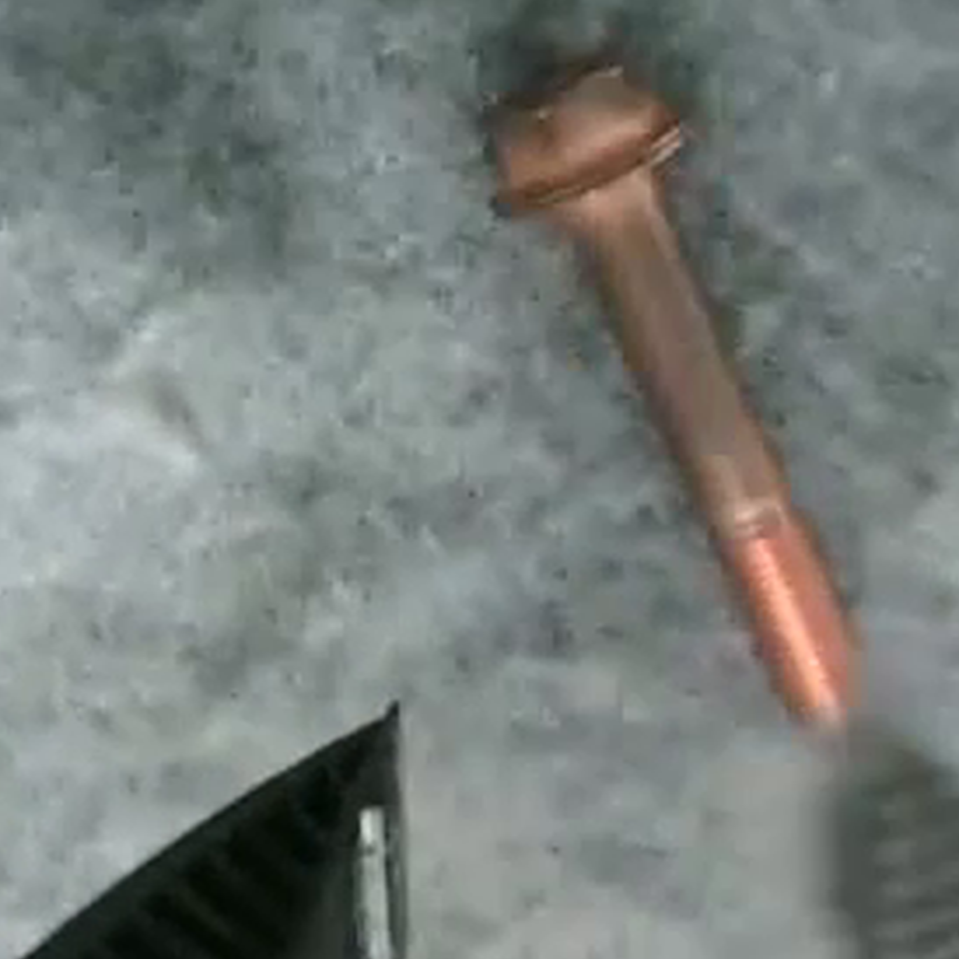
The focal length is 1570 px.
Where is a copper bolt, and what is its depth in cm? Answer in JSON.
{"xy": [680, 365], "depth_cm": 15.6}
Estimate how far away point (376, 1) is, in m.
0.151
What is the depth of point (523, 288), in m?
0.160
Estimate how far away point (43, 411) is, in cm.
15.7
